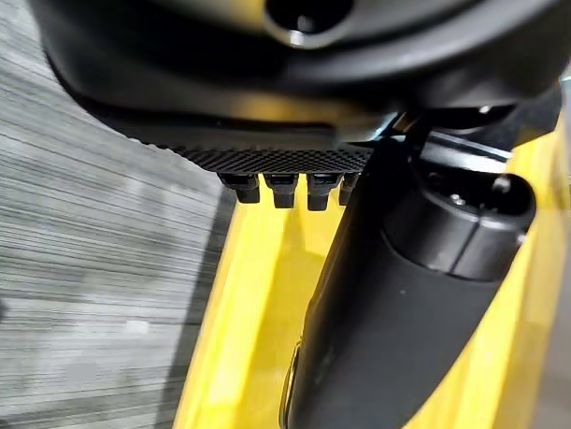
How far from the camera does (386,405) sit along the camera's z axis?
92 mm

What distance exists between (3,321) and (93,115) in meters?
0.678

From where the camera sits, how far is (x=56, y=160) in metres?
0.551

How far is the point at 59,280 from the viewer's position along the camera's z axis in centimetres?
56.3

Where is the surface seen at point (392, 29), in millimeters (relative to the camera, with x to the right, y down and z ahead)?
(17, -29, 46)

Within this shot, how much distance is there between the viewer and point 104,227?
0.601m

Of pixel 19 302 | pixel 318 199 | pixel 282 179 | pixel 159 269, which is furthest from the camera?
pixel 159 269

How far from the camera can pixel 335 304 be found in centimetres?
8.4

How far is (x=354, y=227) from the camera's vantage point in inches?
3.05

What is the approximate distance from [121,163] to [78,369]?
43.1 cm

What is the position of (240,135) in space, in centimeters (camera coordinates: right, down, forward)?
(-1.0, -1.8, 6.7)

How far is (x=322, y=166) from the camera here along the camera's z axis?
10.4cm

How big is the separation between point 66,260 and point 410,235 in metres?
0.679

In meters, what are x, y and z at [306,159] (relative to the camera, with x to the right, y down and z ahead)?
(0.007, -0.018, 0.094)

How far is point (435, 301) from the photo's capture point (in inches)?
2.71

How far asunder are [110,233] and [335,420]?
24.94 inches

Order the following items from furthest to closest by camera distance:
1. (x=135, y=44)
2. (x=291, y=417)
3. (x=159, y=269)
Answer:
1. (x=159, y=269)
2. (x=291, y=417)
3. (x=135, y=44)

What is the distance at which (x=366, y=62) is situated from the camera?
0.162ft

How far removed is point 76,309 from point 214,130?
686 mm

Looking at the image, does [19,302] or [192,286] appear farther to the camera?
[192,286]

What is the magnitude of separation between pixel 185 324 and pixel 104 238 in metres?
0.282

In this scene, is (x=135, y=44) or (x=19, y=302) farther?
(x=19, y=302)

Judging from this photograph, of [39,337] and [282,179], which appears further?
[39,337]
